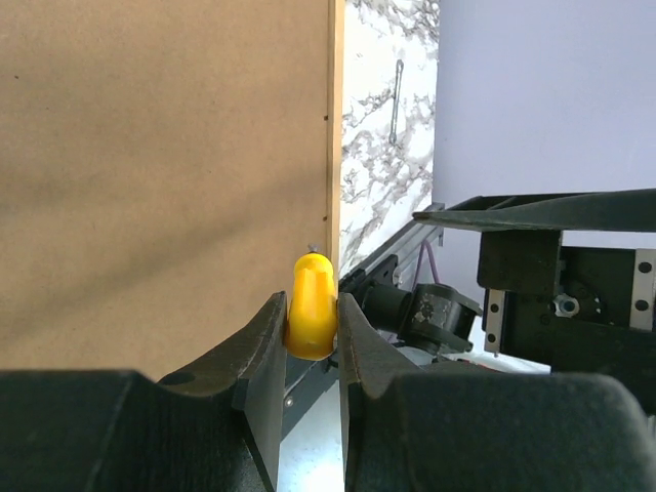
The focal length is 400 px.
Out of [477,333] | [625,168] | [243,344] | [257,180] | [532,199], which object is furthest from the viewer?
[625,168]

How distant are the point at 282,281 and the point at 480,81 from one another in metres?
0.49

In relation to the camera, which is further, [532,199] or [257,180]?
[257,180]

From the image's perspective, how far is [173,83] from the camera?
23.9 centimetres

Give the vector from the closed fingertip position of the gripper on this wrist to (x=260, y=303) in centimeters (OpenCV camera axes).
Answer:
(-5.9, 3.0, 22.2)

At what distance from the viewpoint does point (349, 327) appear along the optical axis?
108 mm

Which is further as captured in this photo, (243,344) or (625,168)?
(625,168)

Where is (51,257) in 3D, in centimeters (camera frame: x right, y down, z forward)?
(-14.6, 0.4, 20.7)

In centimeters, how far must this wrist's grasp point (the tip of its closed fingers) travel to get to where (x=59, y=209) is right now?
14.9

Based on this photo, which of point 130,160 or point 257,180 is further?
point 257,180

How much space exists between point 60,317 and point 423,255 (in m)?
0.63

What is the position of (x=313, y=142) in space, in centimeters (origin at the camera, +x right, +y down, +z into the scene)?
(-1.7, -10.0, 37.1)

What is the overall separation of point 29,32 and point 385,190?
1.483 ft

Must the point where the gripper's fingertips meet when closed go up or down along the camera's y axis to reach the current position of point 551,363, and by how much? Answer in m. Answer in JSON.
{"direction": "down", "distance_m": 0.048}

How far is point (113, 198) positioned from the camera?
22.7cm

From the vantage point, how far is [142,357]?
0.900ft

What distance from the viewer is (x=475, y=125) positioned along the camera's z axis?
676 mm

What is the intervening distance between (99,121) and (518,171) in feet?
2.10

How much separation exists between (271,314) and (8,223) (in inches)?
5.99

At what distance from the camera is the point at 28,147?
0.19 metres

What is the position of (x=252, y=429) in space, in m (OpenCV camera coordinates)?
(-0.016, 0.037, 0.083)

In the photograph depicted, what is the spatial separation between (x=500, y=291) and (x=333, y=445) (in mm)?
431

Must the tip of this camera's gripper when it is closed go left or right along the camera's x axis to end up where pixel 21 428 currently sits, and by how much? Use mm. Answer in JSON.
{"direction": "left", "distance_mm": 17}

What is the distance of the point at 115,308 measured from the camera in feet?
0.81

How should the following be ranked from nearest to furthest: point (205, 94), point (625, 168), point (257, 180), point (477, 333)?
point (205, 94) < point (257, 180) < point (477, 333) < point (625, 168)

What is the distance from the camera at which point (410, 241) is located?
685mm

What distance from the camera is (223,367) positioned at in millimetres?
81
